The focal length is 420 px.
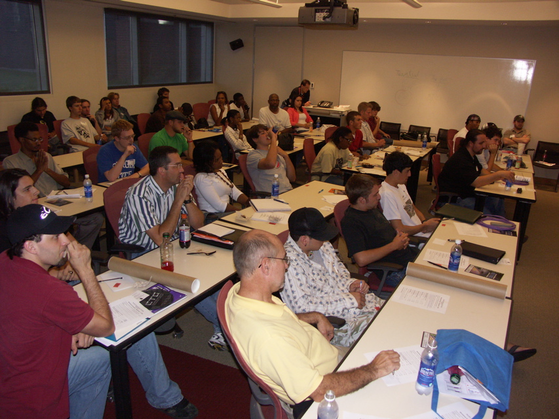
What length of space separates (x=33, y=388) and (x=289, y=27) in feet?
35.8

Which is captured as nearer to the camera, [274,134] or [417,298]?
[417,298]

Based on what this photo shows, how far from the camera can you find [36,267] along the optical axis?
1.86 meters

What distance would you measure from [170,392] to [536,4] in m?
8.54

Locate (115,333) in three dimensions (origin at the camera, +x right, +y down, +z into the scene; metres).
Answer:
(-0.81, 0.61, 2.09)

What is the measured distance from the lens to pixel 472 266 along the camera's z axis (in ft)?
9.96

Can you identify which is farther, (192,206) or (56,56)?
(56,56)

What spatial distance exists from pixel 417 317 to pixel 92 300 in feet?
5.71

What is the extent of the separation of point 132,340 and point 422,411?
4.49 ft

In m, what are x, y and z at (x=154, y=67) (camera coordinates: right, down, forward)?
(-3.04, -3.46, 10.30)

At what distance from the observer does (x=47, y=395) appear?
1813 mm

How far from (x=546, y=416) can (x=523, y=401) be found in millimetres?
154

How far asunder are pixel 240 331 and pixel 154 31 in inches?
396

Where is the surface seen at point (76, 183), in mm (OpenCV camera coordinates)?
(-3208, -409, 6707)

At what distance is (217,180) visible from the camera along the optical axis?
4109 mm

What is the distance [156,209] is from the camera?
3.30 metres

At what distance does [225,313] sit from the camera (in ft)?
6.17

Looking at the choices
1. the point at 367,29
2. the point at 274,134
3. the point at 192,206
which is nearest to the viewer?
the point at 192,206

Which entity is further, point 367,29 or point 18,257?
point 367,29

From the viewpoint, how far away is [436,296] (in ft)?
8.66

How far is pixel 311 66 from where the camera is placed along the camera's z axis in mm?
11148

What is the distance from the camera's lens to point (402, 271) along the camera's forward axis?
3.59m

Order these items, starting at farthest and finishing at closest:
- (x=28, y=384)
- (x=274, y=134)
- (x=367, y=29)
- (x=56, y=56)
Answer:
(x=367, y=29) > (x=56, y=56) > (x=274, y=134) > (x=28, y=384)
